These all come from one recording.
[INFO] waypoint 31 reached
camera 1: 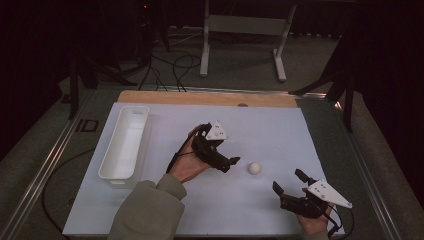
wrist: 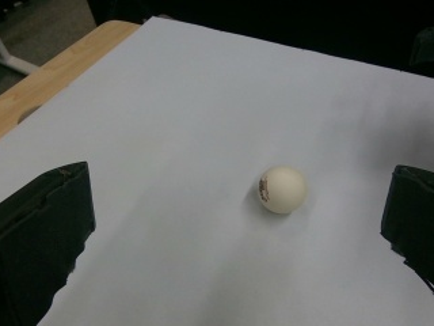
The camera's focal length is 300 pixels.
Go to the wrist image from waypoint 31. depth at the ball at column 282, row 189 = 23.1 centimeters.
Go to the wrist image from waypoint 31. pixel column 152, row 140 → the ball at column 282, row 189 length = 15.1 centimeters.
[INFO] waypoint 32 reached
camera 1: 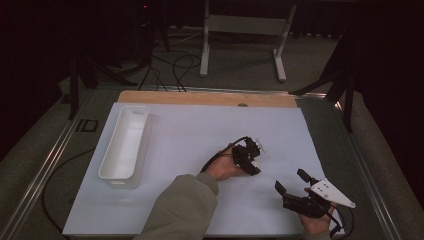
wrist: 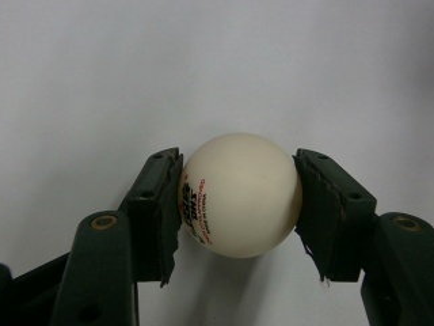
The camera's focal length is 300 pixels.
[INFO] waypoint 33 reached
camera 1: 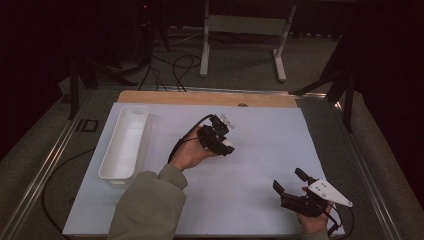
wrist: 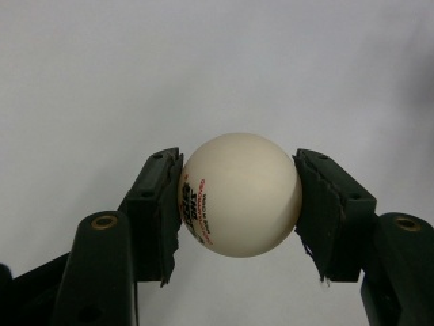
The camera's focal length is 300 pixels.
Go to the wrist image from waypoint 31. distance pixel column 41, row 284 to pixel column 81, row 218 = 2.0 centimeters.
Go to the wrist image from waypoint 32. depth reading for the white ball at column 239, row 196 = 7.0 centimeters.
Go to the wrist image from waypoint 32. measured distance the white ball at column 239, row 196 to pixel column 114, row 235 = 2.9 centimeters.
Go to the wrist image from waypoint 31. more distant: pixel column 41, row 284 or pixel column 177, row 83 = Pixel column 177, row 83.
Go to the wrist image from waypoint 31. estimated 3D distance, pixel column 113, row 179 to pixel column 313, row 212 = 18.8 centimeters.
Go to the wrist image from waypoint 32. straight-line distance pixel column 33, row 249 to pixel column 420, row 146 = 17.3 centimeters.
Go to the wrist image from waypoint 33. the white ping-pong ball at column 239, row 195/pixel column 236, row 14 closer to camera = The white ping-pong ball at column 239, row 195.
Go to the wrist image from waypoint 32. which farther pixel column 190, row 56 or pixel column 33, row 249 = Pixel column 190, row 56.
